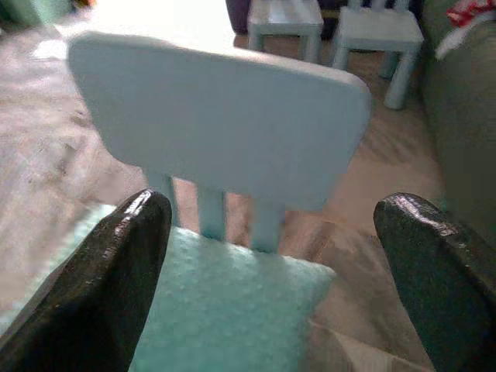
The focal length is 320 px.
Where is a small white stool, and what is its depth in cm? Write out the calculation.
Location: (273, 17)
Opposite edges: (249, 31), (321, 31)
Apparent size = 321 − 249 = 72 px
True size ≈ 28.1 cm
Distance = focal length × true size / apparent size = 320 × 28.1 / 72 = 124.9 cm
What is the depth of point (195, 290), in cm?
42.1
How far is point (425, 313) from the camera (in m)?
0.08
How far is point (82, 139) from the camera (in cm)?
120.2
